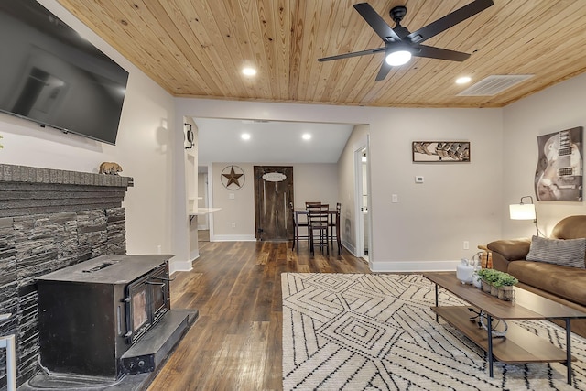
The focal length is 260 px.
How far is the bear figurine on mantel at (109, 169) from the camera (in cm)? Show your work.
Edges: (98, 168), (122, 169)
Actual span ≈ 20.1 cm
Span in pixels = √((122 − 98)² + (169 − 168)²) = 24 px
Depth = focal length × actual span / span in pixels = 260 × 20.1 / 24 = 217.8 cm
